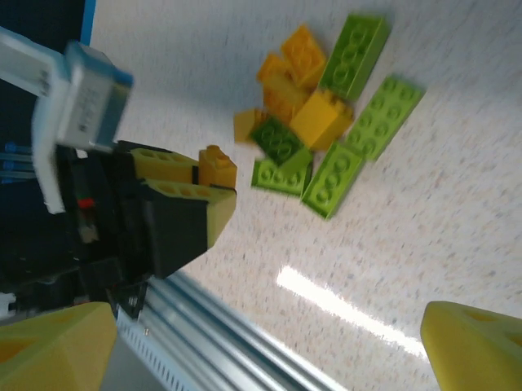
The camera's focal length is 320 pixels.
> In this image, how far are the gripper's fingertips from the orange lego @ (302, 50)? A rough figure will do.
0.26 m
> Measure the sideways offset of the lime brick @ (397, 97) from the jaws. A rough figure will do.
right by 0.10 m
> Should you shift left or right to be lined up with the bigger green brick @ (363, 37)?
right
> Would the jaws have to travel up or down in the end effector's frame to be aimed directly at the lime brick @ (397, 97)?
up
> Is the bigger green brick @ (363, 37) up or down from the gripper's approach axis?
up
